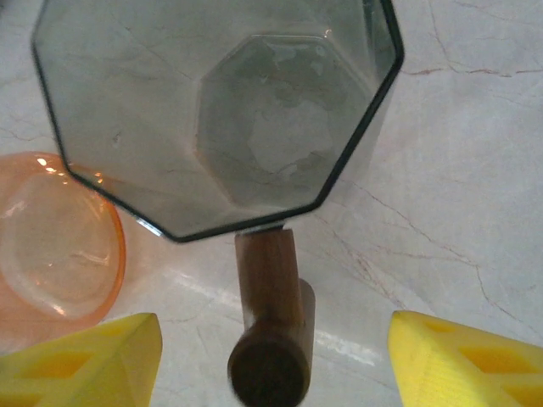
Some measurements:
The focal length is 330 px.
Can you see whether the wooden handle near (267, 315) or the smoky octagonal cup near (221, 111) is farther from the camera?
the smoky octagonal cup
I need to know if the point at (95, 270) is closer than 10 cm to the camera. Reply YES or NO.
NO
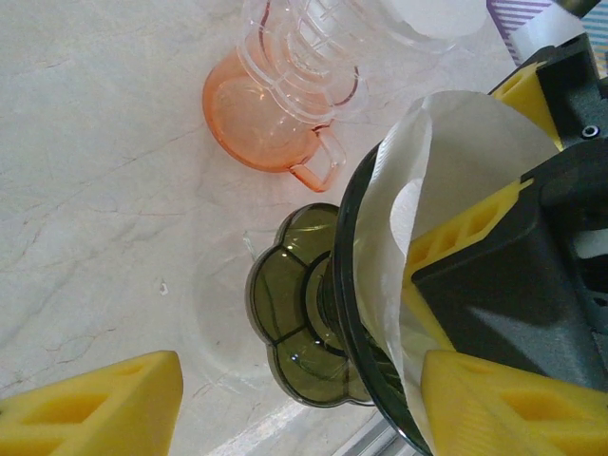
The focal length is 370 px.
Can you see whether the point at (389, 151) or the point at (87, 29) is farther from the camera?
the point at (87, 29)
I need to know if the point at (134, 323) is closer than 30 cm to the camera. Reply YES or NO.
YES
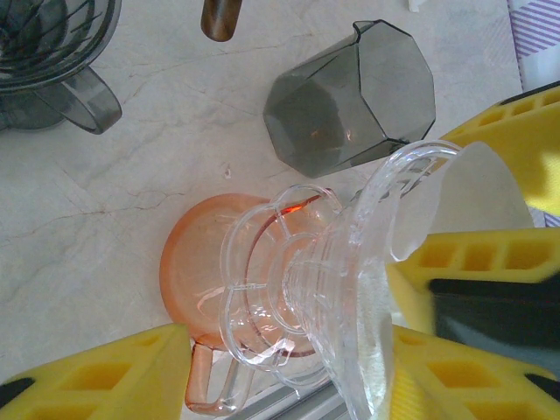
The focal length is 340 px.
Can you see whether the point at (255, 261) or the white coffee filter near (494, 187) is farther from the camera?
the point at (255, 261)
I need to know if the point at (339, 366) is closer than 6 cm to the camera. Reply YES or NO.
NO
